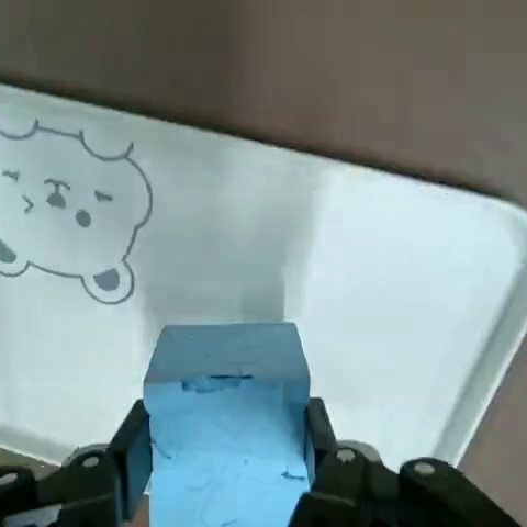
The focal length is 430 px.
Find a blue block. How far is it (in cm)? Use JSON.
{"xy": [226, 387], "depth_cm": 13.0}
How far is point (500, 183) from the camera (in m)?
0.18
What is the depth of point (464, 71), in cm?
16.8
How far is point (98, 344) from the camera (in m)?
0.24
